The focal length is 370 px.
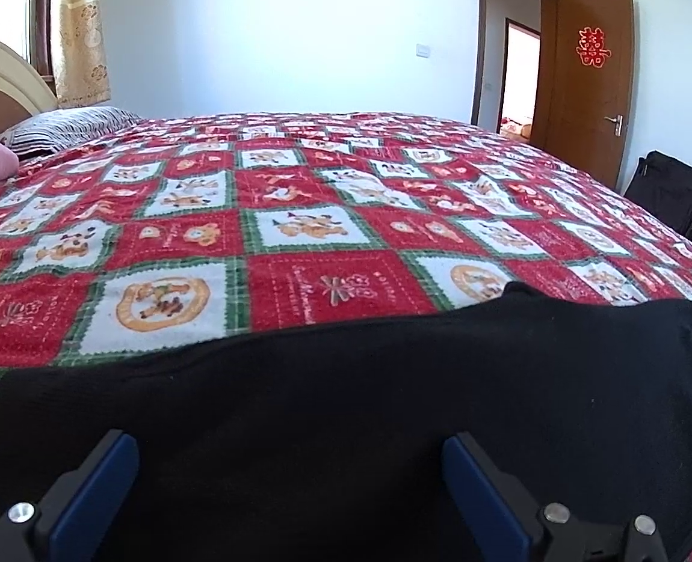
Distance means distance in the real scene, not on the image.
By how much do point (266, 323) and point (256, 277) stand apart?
0.04 m

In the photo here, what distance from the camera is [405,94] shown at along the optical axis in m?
2.29

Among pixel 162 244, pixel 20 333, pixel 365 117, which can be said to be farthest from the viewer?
pixel 365 117

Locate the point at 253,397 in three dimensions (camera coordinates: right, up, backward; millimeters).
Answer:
(-30, -37, -112)

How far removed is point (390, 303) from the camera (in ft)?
0.63

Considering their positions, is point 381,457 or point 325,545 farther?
point 381,457

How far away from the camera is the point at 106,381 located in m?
0.10

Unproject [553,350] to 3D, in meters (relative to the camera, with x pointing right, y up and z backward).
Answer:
(0.100, -0.029, -0.152)

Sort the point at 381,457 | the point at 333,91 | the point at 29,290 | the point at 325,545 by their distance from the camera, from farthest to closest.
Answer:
the point at 333,91, the point at 29,290, the point at 381,457, the point at 325,545

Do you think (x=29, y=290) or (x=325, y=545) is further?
(x=29, y=290)

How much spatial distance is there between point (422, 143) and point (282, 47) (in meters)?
1.73

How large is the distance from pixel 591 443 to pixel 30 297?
1.005 feet

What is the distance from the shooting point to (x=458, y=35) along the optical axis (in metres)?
2.12

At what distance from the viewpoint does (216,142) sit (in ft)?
2.02

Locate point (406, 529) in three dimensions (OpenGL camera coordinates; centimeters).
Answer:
(2.0, -7.1, -8.9)

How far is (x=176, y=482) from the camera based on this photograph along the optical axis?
0.285 feet

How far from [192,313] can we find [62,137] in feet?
3.26

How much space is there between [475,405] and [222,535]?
9.4 cm

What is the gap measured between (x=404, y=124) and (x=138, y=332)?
3.950 feet

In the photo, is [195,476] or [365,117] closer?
[195,476]

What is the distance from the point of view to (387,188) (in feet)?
1.36

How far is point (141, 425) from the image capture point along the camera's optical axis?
0.10 meters

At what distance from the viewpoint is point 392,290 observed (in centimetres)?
20.7
